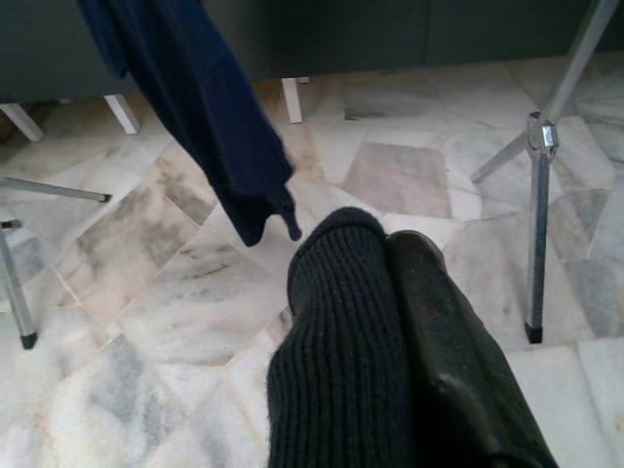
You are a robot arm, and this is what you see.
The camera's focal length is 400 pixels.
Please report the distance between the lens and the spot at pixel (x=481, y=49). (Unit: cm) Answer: ~91.7 cm
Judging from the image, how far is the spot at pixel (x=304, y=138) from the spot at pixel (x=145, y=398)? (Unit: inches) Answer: ~31.5 in
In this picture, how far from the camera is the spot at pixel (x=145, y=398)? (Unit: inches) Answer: ~30.7 in
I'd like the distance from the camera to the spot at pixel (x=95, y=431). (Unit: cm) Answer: ~75.7 cm
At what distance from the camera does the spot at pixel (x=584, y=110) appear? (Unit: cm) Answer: ~107.6 cm
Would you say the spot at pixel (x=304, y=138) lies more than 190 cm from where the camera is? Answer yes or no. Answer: no
